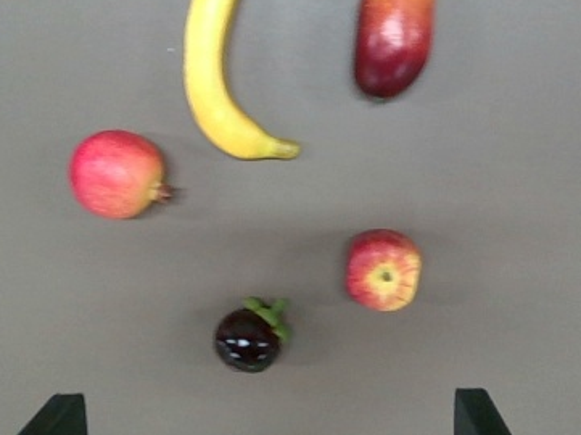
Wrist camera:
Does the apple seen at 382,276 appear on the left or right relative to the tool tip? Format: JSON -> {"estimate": "right"}
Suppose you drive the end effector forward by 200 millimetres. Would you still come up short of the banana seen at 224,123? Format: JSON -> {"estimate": true}
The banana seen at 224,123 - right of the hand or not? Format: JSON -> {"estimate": false}
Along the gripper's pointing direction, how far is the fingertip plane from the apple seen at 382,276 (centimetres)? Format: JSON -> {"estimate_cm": 35.7}
